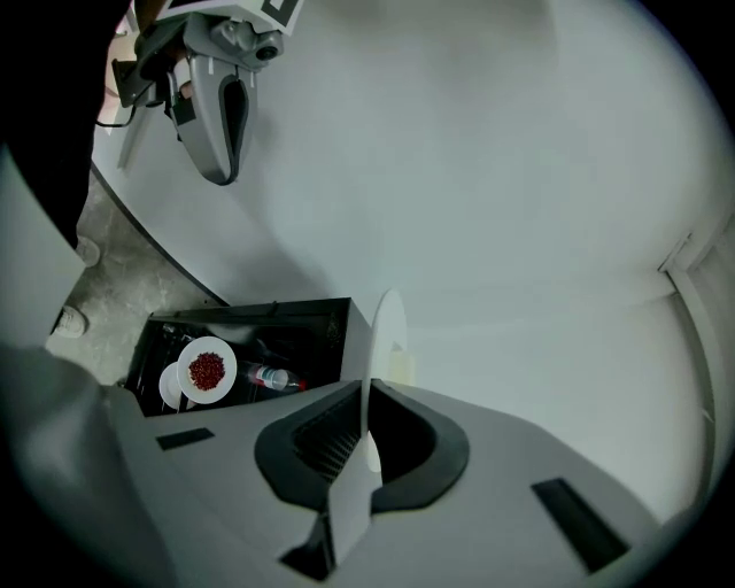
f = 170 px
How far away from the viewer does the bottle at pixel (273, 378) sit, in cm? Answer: About 43.2 cm.
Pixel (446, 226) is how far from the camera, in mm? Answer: About 402 mm.
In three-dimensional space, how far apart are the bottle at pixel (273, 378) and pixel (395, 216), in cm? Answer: About 54.6 cm.
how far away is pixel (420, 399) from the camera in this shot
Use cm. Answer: About 7.8 cm.
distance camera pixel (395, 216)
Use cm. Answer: About 40.0 cm.
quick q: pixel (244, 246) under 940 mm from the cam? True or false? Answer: True.
